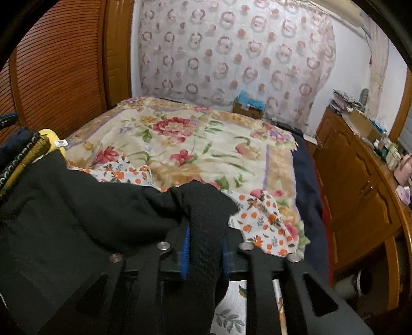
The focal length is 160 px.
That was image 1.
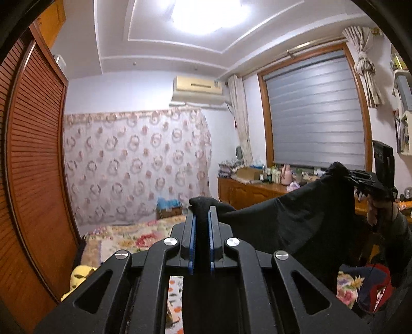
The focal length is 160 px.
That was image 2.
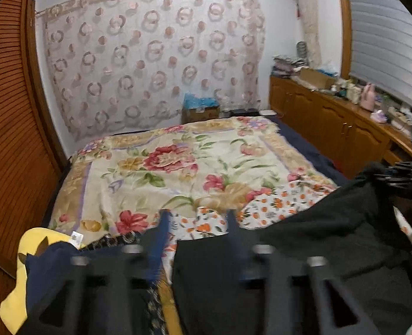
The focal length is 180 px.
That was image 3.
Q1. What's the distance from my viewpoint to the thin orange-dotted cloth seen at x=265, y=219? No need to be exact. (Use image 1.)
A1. 0.5m

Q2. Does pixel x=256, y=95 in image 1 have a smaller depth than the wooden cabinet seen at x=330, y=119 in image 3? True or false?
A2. false

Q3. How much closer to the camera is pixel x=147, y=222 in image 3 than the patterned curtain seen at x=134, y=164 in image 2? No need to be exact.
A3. 1.4m

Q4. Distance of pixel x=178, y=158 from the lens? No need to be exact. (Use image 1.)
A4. 0.7m

